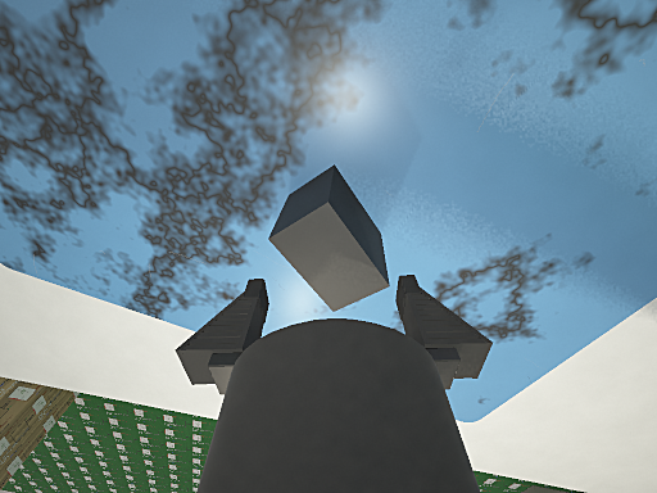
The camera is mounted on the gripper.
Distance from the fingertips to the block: 2.9 centimetres.
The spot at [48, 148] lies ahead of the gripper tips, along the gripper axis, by 10.8 centimetres.
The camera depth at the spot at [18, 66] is 19.2 centimetres.
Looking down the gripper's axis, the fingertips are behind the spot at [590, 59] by 8.3 centimetres.
